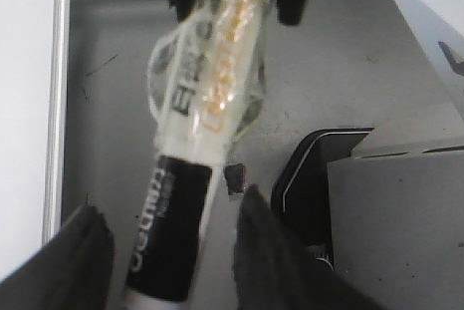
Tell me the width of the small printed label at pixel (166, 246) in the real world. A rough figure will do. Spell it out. fourteen millimetres
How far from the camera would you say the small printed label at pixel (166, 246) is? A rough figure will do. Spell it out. one hundred twelve millimetres
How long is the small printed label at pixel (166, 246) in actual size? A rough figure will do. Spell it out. thirty-one millimetres
